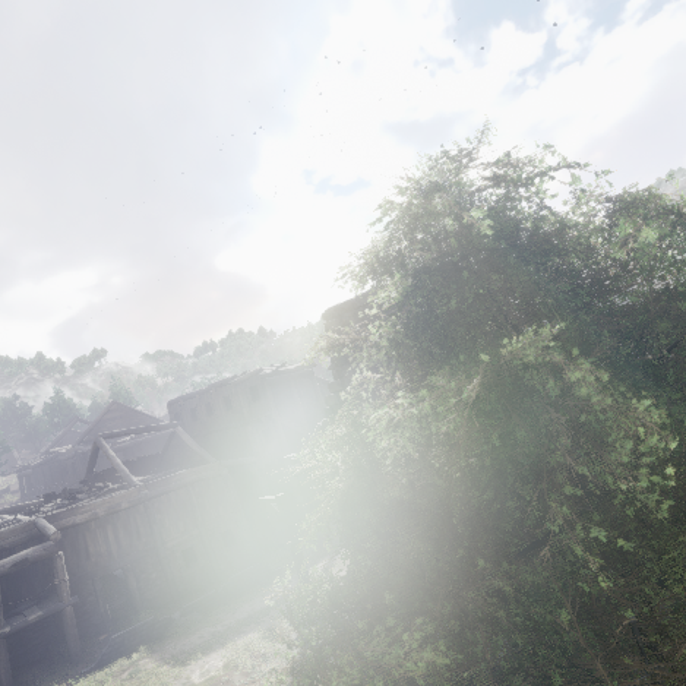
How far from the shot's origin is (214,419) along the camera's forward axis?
30188 mm

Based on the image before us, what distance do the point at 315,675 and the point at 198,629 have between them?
15.6m

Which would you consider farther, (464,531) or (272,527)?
(272,527)

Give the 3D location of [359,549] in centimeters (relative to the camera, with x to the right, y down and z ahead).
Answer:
(53, 759, 1669)

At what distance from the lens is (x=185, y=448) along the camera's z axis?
28054 millimetres

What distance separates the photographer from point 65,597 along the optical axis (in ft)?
54.8

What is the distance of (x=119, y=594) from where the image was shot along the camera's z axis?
903 inches

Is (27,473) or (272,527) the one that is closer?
(272,527)

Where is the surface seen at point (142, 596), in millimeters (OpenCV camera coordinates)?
(-9507, 12089, 20592)

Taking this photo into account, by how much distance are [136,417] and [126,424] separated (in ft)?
3.88

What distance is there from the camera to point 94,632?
1876 centimetres

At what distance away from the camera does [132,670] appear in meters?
14.9

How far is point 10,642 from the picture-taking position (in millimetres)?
16729

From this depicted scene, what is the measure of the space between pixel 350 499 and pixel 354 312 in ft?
31.8

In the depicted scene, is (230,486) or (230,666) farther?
(230,486)

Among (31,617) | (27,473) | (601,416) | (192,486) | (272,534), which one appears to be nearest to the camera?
(601,416)

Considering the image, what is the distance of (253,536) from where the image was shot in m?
29.5

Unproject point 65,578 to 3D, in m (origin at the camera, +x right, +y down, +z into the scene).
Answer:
(-10.95, 9.35, 16.86)

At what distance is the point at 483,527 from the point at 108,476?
90.6 ft

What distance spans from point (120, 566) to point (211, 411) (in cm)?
1220

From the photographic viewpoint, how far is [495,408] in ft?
17.2

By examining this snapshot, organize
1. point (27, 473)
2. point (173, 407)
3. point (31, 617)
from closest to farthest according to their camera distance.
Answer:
point (31, 617)
point (173, 407)
point (27, 473)

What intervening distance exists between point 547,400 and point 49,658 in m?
21.9
